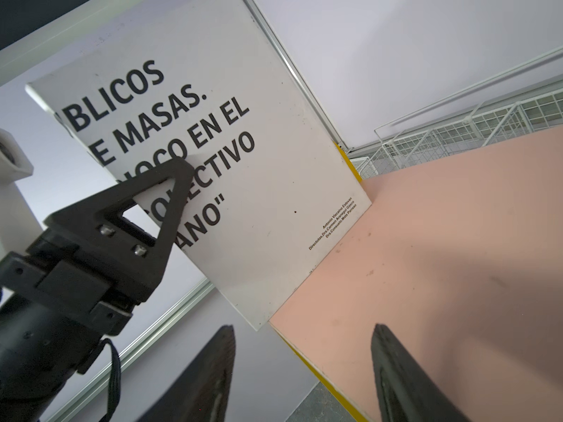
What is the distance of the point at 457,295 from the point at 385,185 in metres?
0.149

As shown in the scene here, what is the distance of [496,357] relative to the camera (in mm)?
80

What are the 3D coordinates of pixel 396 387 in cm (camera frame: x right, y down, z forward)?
(3.5, 4.9, 7.0)

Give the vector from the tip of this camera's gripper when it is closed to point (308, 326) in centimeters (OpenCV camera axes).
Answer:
(1.2, 2.7, 6.9)

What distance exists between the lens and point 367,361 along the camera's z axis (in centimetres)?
11.5

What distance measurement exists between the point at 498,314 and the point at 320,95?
582 mm

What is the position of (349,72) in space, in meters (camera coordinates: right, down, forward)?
(0.135, -0.253, 0.446)

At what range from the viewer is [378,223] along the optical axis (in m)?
0.196

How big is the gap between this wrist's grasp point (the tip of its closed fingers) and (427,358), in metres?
0.056

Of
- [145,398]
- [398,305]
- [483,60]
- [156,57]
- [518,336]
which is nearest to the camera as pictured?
[518,336]

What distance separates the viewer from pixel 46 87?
15.8cm

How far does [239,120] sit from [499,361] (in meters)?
0.198

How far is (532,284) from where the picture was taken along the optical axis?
88 mm

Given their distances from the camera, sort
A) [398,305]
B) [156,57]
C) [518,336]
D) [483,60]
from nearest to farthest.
[518,336] < [398,305] < [156,57] < [483,60]

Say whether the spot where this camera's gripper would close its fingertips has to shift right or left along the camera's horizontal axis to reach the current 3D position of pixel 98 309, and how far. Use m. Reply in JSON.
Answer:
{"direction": "left", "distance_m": 0.106}

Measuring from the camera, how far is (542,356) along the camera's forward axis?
0.072 m

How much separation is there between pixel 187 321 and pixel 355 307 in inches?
22.11

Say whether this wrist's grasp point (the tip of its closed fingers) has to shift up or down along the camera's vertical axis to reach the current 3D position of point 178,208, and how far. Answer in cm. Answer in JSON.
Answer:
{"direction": "up", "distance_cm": 5.0}

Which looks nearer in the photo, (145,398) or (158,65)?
(158,65)

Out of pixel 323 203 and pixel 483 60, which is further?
pixel 483 60

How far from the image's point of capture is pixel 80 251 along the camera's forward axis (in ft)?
0.469

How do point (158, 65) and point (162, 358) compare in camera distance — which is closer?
point (158, 65)

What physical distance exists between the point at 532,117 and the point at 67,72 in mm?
409

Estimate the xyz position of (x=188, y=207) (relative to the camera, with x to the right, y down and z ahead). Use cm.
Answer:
(-6.8, -0.3, 18.4)

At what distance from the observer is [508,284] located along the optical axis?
9.4 cm

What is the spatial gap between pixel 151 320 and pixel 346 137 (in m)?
0.622

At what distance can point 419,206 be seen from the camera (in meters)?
0.174
